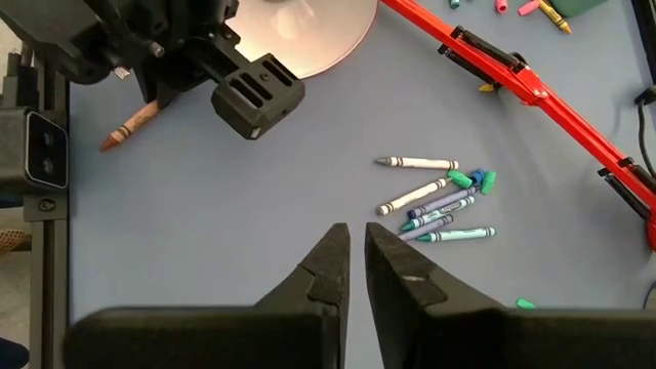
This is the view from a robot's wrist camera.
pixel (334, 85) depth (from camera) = 31.9 cm
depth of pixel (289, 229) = 28.2 cm
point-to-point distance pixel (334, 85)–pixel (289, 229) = 14.3 cm
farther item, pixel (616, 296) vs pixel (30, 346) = Pixel (616, 296)
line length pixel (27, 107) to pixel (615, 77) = 63.6 cm
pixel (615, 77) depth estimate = 45.2 cm
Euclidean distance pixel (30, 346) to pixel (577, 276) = 49.8 cm
